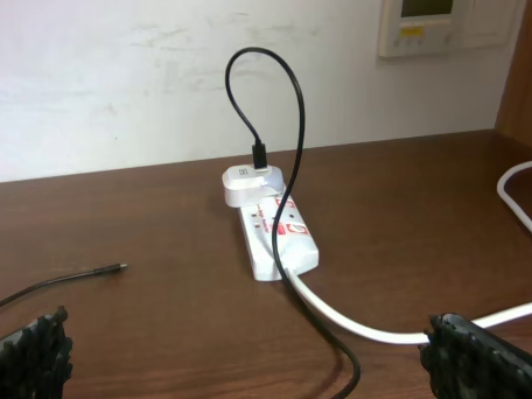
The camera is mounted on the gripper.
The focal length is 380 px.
**Question:** How far is the white plug adapter at [251, 183] from my fingertips?
**Answer:** 33.5 centimeters from the fingertips.

